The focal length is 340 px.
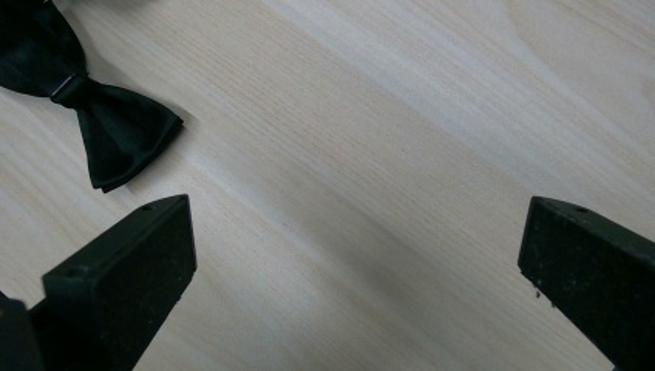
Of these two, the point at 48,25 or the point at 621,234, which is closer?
the point at 621,234

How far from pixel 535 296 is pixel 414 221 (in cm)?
5.7

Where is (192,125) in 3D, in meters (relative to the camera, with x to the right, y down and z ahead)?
(-0.063, -0.028, 0.156)

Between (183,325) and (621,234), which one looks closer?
(621,234)

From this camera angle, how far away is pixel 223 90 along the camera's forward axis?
15.5 centimetres

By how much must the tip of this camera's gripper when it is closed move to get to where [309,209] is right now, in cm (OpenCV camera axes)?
(-1.6, 0.4, 3.5)

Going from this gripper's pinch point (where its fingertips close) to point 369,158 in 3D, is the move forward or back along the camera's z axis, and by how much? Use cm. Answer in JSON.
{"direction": "forward", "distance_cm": 3.3}

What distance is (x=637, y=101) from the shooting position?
135 millimetres

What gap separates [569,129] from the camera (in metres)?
0.137

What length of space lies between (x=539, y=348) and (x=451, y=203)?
6.8cm

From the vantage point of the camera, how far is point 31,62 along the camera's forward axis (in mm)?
145

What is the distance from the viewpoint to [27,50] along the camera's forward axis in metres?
0.145

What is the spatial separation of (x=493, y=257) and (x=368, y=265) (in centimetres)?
5.2

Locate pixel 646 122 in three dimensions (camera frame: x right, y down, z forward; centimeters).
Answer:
(12.8, -2.5, 13.4)

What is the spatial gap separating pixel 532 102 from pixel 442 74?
39mm

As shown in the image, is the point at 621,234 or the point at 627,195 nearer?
the point at 621,234

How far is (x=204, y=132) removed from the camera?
6.11 inches

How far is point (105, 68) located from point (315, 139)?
11.1 cm

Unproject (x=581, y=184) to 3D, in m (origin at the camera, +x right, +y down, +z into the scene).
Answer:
(0.104, 0.000, 0.136)

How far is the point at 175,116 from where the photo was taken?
148 millimetres

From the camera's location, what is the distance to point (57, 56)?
146 mm

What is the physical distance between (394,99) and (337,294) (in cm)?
8.8

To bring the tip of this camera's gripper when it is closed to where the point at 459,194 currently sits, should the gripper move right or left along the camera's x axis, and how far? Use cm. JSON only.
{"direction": "right", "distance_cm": 4.7}

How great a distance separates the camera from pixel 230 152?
15.3 cm

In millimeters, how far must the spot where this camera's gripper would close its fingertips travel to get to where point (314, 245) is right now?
42
